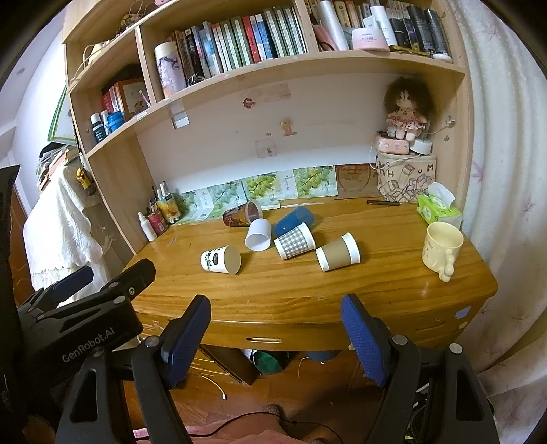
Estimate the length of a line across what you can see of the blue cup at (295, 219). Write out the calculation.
True span ~ 10.7 cm
Edge pixels: (275, 225), (312, 214)
Span in pixels = sqrt((312 - 275)**2 + (225 - 214)**2) = 39 px
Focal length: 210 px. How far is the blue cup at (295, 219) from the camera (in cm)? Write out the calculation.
Distance from the camera = focal length * true span / span in pixels = 210 * 10.7 / 39 = 57.6 cm
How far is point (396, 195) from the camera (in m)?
0.594
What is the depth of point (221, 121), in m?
0.657
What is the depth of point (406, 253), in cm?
43.6
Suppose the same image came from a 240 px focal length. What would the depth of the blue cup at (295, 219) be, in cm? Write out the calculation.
Distance from the camera = focal length * true span / span in pixels = 240 * 10.7 / 39 = 65.8 cm
